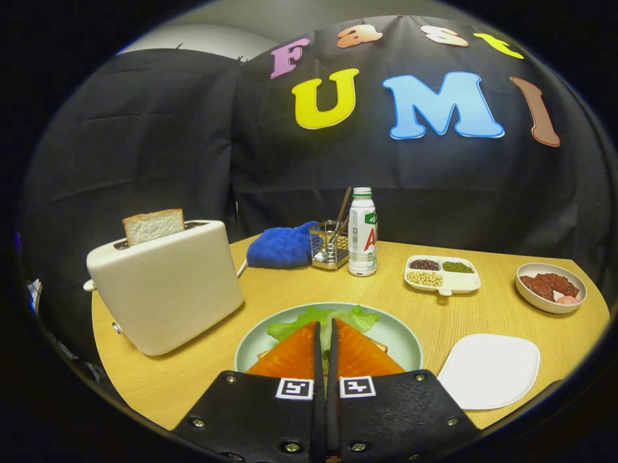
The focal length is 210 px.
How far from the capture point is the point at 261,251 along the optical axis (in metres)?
0.52

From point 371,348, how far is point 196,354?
0.26m

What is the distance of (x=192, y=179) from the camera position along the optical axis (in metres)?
0.91

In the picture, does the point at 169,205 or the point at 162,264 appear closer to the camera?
the point at 162,264

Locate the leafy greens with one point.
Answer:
(360, 317)

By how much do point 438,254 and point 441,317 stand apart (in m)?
0.30

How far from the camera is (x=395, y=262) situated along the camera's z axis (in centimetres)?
50.2

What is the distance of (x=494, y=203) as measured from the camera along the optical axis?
0.42 m

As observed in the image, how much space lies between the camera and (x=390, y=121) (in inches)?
21.47

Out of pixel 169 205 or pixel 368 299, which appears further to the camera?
pixel 169 205

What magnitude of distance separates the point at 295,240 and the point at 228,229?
71.8 centimetres

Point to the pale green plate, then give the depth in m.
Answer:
[405,341], 0.207 m

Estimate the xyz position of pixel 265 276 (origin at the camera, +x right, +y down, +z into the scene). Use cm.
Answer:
(-10.4, 11.9, 47.8)

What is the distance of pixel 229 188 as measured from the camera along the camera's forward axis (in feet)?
3.57

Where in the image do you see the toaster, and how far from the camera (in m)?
(167, 283), 0.214 m

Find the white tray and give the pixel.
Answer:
(488, 370)

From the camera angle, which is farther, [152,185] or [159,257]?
[152,185]

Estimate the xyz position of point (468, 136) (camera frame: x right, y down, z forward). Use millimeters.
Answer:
(438, -322, 407)

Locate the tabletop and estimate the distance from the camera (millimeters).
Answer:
[488,308], 238 millimeters

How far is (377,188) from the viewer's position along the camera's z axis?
0.64 metres

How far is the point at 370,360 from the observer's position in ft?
0.27

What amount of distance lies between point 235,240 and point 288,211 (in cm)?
46.1
